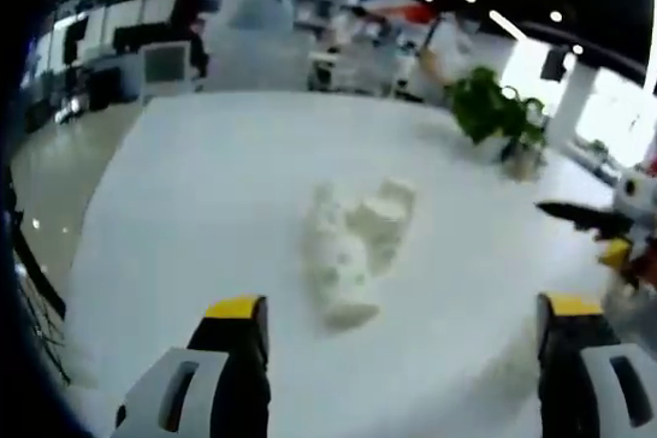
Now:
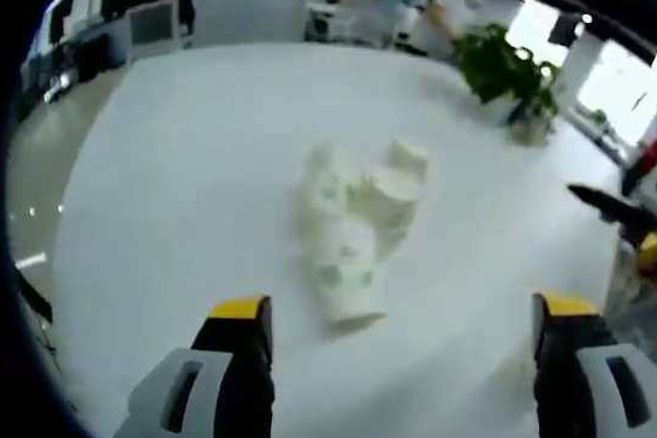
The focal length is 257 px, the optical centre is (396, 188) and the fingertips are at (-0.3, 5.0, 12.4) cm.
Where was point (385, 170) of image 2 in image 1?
[379, 200]
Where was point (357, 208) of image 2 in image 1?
[355, 231]
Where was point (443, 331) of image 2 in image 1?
[432, 331]
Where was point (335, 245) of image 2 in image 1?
[334, 254]
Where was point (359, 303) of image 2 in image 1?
[353, 296]
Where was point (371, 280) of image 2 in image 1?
[364, 280]
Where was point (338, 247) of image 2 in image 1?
[336, 255]
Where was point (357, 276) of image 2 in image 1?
[353, 276]
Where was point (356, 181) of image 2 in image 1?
[354, 209]
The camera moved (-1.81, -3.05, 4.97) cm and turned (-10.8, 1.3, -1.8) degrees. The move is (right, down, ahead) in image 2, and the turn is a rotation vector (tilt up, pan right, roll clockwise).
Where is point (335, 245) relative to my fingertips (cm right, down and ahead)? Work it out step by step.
In image 1: (334, 254)
Lens distortion: small
Without the rotation = (334, 254) rotated by (10.8, -1.3, 1.8) degrees = (328, 202)
Disparity in y = 202 − 245 = -43 px
Pixels from centre = 202 − 188 = 14 px
Depth = (focal length × move down − pixels from centre × move ahead) / disparity = (257 × (-3.05) − 14 × 4.97) / (-43) = (-783.85 − 69.58) / (-43) = -853.43 / (-43) = 19.8 cm
Right of the camera ≈ -4.9 cm
Down from the camera ≈ 4.6 cm
Offset = (right, down, depth) − fingertips = (-4.9, 4.6, 19.8) − (-0.3, 5.0, 12.4) = (-4.6, -0.4, 7.4) cm
Between the fingers? no
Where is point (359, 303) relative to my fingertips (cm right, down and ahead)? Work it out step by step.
In image 1: (353, 296)
Lens distortion: small
Without the rotation = (353, 296) rotated by (10.8, -1.3, 1.8) degrees = (347, 242)
Disparity in y = 242 − 303 = -61 px
Pixels from centre = 242 − 188 = 54 px
Depth = (focal length × move down − pixels from centre × move ahead) / disparity = (257 × (-3.05) − 54 × 4.97) / (-61) = (-783.85 − 268.38) / (-61) = -1052.23 / (-61) = 17.2 cm
Right of the camera ≈ -2.7 cm
Down from the camera ≈ 8.4 cm
Offset = (right, down, depth) − fingertips = (-2.7, 8.4, 17.2) − (-0.3, 5.0, 12.4) = (-2.4, 3.4, 4.8) cm
Between the fingers? no
